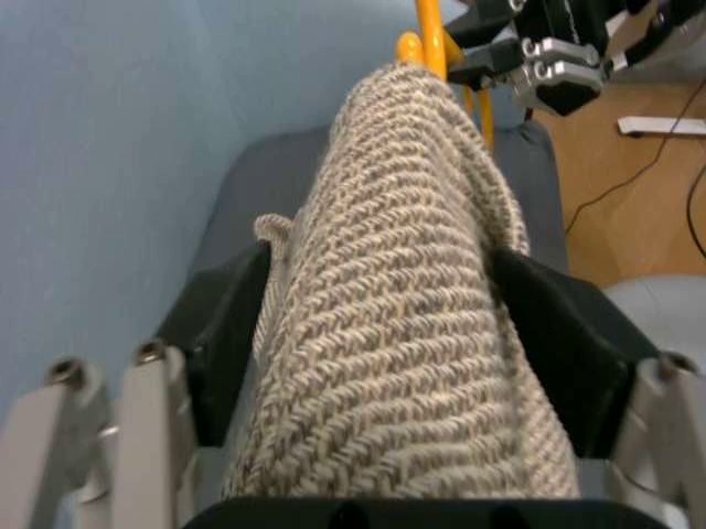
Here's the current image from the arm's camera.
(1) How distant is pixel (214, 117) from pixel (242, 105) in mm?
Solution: The segment joining pixel (242, 105) and pixel (214, 117) has a length of 59 mm.
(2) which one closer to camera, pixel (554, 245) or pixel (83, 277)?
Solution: When pixel (554, 245) and pixel (83, 277) are compared by distance to the camera, the closer is pixel (83, 277).
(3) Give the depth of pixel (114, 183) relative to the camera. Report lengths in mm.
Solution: Measured from the camera, pixel (114, 183) is 453 mm away.
